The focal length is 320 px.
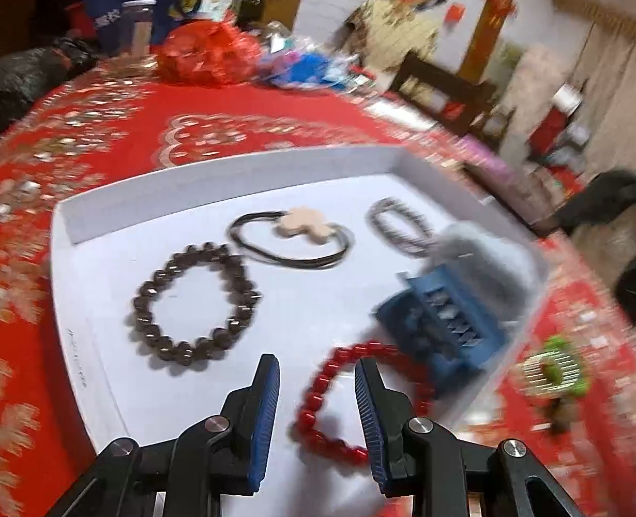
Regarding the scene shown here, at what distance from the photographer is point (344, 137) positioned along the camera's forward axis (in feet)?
1.356

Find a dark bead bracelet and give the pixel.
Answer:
(194, 309)

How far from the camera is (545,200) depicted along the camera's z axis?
2123 millimetres

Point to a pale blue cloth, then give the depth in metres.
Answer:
(484, 263), 0.171 metres

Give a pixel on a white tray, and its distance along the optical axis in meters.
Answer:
[75,221], 0.157 meters

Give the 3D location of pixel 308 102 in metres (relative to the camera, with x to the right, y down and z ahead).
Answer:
(-0.015, -0.280, 0.523)

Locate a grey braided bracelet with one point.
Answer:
(398, 224)

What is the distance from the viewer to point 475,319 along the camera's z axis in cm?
13.6

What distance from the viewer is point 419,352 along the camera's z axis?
0.149 meters

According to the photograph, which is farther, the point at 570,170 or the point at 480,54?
the point at 480,54

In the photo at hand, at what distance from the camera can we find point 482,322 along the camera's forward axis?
136 mm

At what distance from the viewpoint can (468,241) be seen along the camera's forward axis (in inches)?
6.96

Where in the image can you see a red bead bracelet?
[334, 408]

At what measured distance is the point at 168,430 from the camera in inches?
4.10

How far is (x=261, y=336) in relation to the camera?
0.151m

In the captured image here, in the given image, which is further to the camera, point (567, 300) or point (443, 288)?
point (567, 300)

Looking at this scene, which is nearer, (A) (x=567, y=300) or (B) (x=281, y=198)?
(B) (x=281, y=198)

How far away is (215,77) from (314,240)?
1.485 feet

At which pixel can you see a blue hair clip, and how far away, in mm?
[442,320], 136 mm

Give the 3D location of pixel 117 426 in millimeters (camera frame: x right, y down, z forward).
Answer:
(-78, 62, 92)

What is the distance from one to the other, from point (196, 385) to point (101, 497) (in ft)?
0.265

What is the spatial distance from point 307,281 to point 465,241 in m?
0.098

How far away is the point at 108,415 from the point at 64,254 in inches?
3.91
